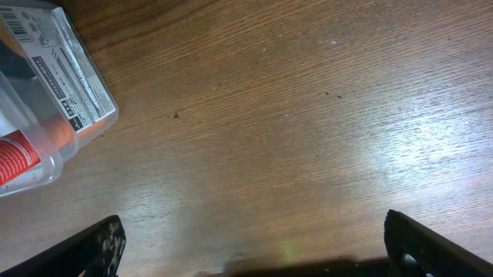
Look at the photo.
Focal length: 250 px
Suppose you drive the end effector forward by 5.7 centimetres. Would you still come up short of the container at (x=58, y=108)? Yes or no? yes
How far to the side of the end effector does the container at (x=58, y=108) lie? left 13.4 centimetres
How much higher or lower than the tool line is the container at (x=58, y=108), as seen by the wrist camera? up 1.6 centimetres
